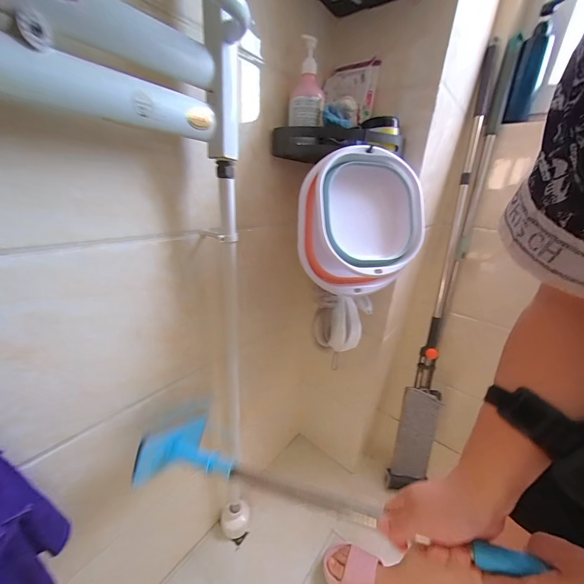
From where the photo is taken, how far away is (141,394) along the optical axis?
1.624ft

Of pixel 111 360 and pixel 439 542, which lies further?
pixel 111 360

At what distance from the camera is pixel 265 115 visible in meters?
0.577

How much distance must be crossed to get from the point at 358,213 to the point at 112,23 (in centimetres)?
44.2

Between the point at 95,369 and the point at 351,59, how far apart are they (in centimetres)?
89.7

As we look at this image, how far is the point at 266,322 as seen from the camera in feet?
2.490

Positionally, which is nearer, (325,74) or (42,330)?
(42,330)

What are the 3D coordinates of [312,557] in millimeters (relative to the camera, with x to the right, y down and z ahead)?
(58, 733, 727)

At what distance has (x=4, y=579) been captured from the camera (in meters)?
0.328

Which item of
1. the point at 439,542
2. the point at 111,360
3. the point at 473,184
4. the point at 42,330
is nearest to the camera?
the point at 439,542

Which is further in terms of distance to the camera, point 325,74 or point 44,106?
point 325,74

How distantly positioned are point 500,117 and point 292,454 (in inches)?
49.99

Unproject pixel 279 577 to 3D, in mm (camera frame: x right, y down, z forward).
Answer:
(-33, 749, 690)

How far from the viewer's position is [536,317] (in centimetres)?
27.0

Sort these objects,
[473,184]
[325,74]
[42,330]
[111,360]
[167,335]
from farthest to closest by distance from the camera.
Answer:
[473,184] → [325,74] → [167,335] → [111,360] → [42,330]

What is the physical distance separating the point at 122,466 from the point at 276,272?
0.519m

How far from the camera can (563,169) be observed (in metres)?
0.207

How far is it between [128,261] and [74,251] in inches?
2.70

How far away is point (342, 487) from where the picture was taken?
3.127 ft

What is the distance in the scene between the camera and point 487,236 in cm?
82.0

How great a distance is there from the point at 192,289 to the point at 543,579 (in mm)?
558

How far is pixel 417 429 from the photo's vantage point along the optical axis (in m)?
0.873

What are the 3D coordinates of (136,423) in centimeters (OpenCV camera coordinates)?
(-29.4, 24.9, 50.0)
